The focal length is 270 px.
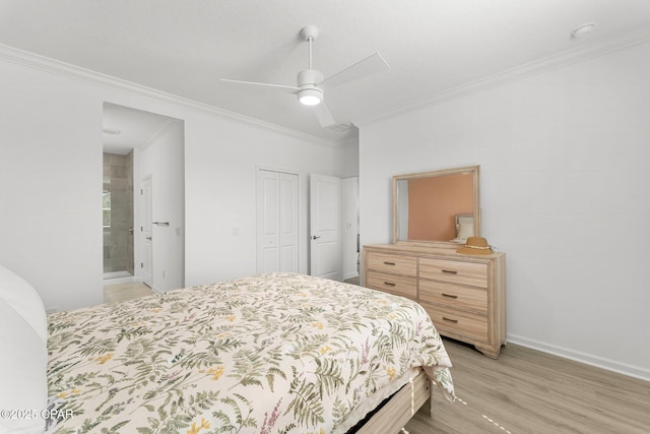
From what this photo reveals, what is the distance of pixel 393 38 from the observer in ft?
6.93

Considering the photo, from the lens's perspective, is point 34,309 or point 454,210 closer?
point 34,309

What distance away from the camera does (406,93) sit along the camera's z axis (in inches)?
120

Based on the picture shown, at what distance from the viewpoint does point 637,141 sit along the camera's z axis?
2084 millimetres

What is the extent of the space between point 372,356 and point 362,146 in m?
3.19

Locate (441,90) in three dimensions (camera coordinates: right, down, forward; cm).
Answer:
(129, -139, 300)

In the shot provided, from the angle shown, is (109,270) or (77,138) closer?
(77,138)

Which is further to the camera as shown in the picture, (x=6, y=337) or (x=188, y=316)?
(x=188, y=316)

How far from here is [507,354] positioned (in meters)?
2.44

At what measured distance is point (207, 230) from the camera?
3418mm

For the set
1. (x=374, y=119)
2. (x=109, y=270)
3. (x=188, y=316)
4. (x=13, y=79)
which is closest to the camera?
(x=188, y=316)

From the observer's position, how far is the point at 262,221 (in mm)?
4012

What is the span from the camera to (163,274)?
4039 millimetres

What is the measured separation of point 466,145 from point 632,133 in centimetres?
120

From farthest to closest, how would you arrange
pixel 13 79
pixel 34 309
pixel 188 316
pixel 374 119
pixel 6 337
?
1. pixel 374 119
2. pixel 13 79
3. pixel 188 316
4. pixel 34 309
5. pixel 6 337

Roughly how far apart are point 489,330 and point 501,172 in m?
1.52

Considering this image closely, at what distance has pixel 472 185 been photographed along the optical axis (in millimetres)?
2869

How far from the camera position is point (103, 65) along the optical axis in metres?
2.46

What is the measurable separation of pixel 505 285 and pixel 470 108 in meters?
1.87

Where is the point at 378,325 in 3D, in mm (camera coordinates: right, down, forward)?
(265, 540, 1348)

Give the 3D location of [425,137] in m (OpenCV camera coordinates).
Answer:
(1.21, -0.96, 3.28)

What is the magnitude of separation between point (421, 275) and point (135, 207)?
5.22m

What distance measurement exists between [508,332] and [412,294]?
3.13ft
